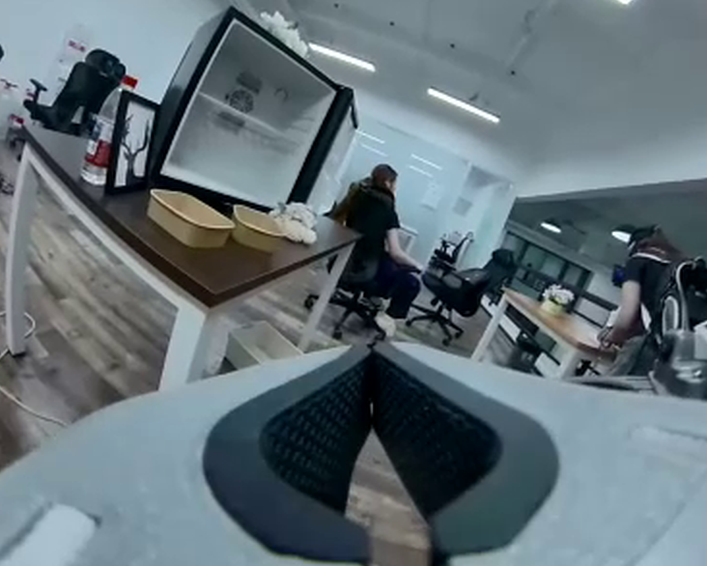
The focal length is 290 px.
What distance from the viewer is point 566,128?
373.9 centimetres

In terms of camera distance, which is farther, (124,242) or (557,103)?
(557,103)

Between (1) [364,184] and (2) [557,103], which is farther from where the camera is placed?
(2) [557,103]

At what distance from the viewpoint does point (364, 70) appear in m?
4.68

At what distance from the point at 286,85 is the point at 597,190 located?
3.95m

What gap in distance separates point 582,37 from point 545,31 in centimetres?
48.2

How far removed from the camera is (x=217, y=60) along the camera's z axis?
26.66 inches

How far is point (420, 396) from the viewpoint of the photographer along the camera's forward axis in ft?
0.28

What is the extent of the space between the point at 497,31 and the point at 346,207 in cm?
350.1

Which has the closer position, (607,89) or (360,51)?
(607,89)

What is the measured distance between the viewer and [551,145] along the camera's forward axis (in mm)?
4190

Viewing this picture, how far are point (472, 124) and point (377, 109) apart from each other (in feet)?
6.06

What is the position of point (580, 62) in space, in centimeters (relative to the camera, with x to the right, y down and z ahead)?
(308.5, -274.9, 248.5)

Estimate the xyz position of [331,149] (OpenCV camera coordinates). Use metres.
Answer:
(-0.076, -0.417, 0.853)

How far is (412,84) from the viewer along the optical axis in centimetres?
455.7

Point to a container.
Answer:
[190, 219]

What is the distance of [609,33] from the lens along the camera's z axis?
70.79 inches

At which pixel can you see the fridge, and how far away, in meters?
[248, 107], 0.822 meters

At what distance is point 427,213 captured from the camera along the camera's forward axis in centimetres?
510.7
